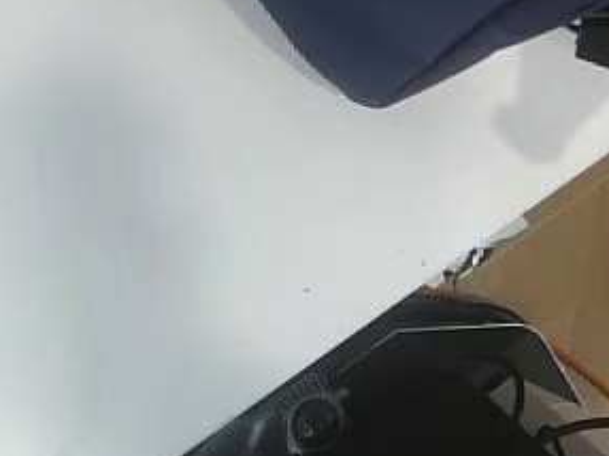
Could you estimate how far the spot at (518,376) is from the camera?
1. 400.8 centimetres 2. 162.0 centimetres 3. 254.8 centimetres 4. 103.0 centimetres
4. 103.0 centimetres
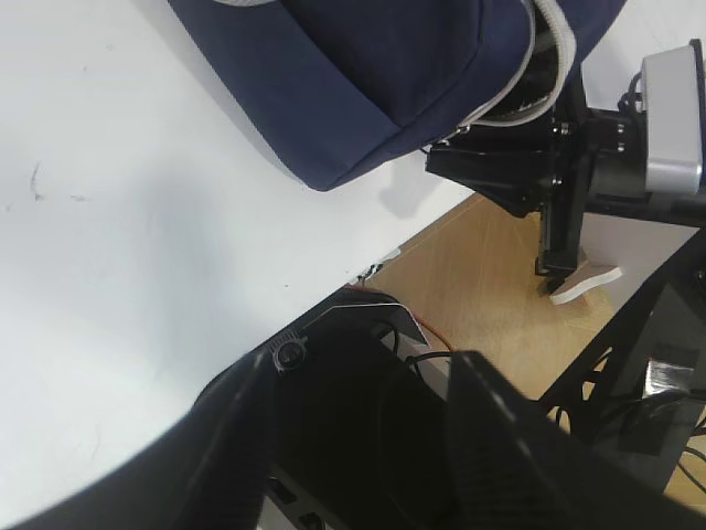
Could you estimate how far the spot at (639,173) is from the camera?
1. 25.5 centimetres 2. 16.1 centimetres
1. 25.5 centimetres
